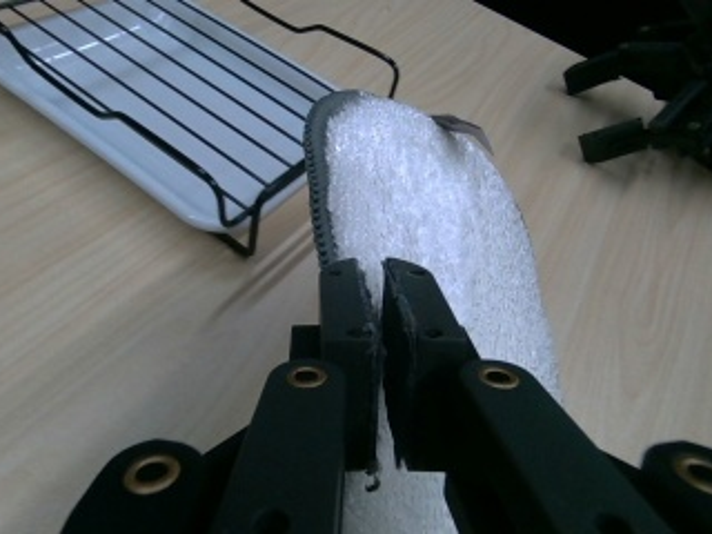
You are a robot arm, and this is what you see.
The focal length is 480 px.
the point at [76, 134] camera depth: 9 inches.
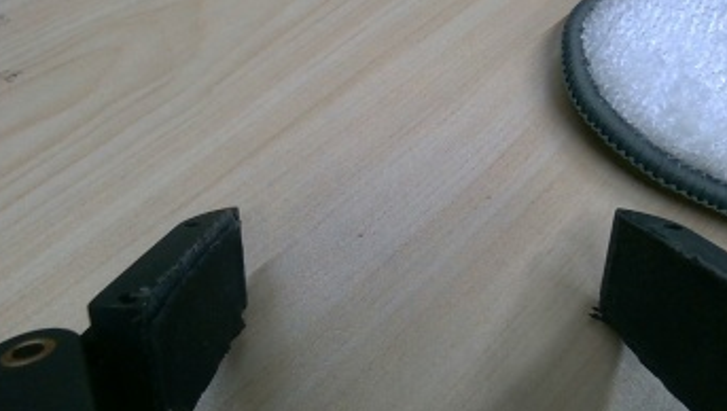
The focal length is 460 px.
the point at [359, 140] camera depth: 5 inches.
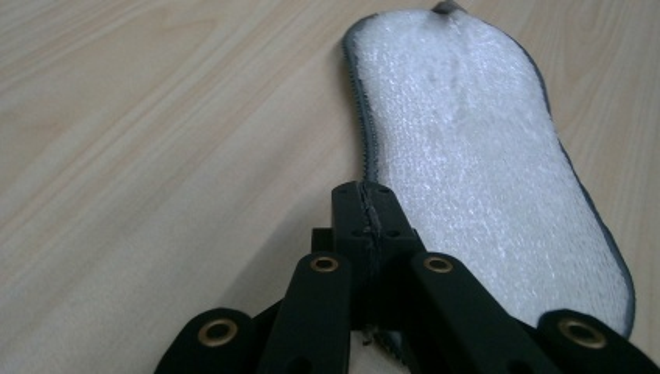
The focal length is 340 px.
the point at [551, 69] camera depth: 7 inches.
